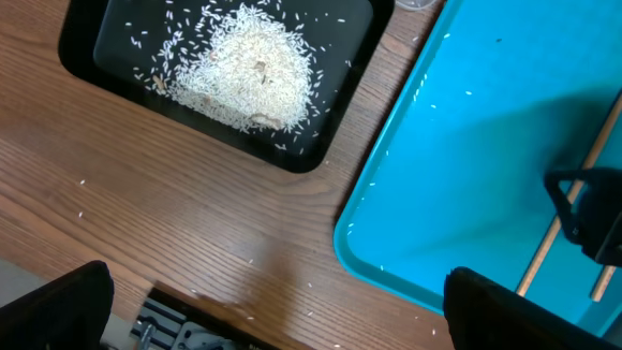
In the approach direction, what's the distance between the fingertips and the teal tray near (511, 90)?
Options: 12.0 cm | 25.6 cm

25.6 cm

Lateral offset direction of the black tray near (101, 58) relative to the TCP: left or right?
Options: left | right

left

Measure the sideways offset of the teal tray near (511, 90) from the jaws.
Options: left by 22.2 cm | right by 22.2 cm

right by 22.2 cm

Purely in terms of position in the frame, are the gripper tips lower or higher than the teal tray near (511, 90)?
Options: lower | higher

lower

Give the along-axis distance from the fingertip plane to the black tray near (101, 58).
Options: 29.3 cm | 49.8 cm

29.3 cm

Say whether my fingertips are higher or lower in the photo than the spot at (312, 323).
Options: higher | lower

higher

